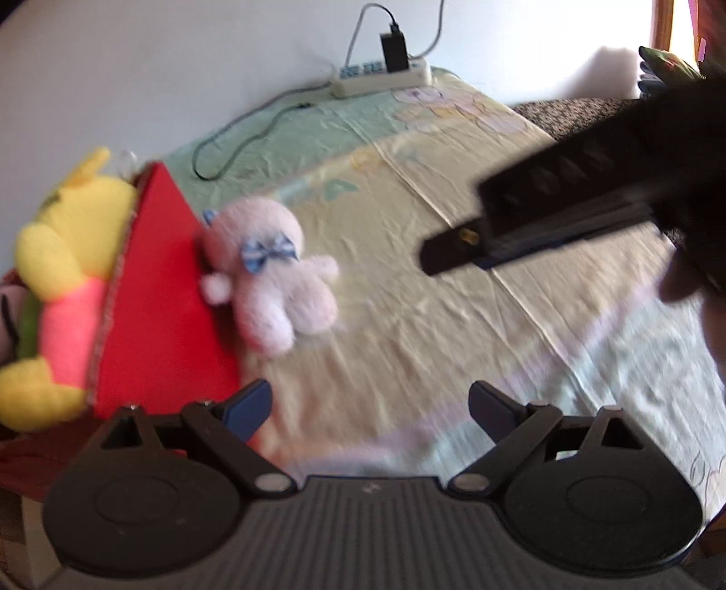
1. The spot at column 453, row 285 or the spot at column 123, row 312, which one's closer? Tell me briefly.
The spot at column 123, row 312 is nearer the lens.
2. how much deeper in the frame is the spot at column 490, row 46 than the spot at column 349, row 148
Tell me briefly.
17.8 cm farther.
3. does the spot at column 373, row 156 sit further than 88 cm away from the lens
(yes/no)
No.
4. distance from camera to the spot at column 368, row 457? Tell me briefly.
I'd estimate 18.4 cm.
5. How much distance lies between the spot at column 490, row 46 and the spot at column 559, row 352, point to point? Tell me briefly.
71.9 cm
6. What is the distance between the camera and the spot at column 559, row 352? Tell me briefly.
Roughly 19.9 cm from the viewpoint.
